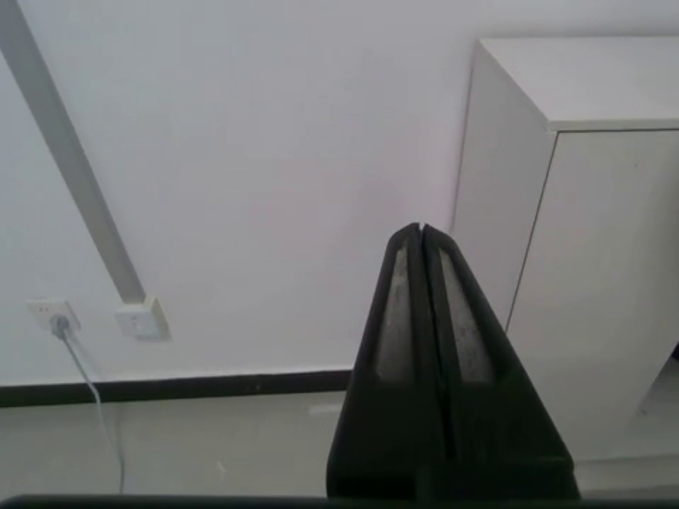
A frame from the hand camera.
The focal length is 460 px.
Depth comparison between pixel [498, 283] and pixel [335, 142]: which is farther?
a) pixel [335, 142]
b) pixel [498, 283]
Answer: a)
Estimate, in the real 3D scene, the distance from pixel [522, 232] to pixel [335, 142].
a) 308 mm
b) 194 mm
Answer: a)
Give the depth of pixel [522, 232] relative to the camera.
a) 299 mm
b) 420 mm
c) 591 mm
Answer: b)
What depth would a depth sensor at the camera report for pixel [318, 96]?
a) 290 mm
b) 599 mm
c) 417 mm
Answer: b)
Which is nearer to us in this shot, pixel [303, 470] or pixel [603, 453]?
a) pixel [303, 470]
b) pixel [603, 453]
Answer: b)
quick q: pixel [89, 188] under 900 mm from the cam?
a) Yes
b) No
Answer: a)
